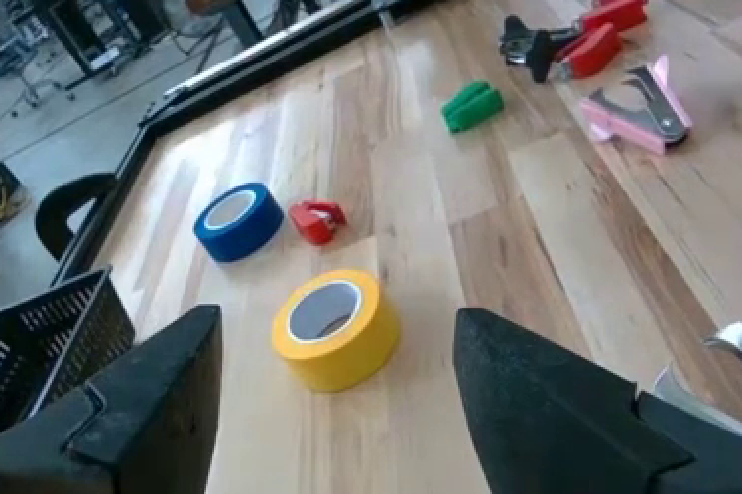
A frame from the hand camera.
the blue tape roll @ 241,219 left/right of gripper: left
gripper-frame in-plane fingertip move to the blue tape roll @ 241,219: 2 inches left; 3 inches down
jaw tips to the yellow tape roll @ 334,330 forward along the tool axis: 7 inches
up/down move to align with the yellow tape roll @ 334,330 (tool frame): 4 inches down
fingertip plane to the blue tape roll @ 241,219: 13 inches
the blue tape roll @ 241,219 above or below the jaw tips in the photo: above
